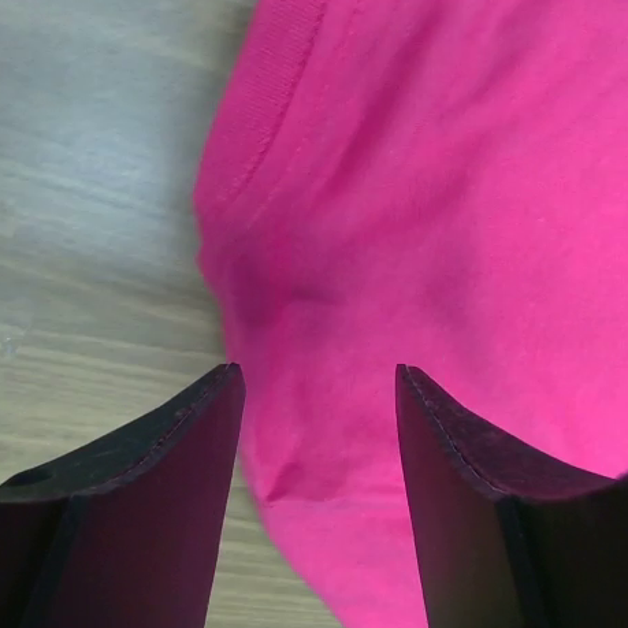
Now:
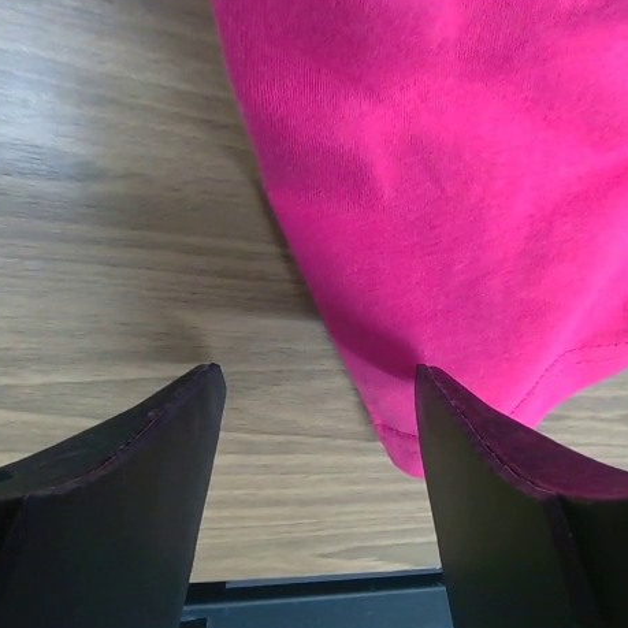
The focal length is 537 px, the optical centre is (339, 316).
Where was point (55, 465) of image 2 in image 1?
on the gripper
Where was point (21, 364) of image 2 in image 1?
hidden
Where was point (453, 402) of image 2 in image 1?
on the gripper
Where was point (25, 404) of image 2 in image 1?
hidden
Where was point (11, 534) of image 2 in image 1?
on the gripper
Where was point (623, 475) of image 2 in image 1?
on the gripper
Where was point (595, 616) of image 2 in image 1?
on the gripper
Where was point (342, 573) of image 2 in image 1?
out of view
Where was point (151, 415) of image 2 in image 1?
on the gripper
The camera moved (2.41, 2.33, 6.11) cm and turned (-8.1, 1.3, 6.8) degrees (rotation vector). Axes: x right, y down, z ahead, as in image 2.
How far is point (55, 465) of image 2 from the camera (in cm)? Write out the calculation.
Same point in image 1: it moves with the camera, so can't triangulate
Estimated depth ≈ 7.9 cm
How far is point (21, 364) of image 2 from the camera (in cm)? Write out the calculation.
Same point in image 1: hidden, so can't triangulate
Estimated depth ≈ 14.6 cm
